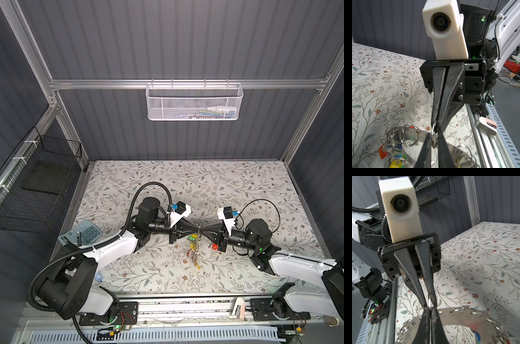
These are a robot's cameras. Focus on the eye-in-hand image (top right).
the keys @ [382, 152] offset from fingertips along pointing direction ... 7.1 cm
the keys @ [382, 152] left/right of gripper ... Left
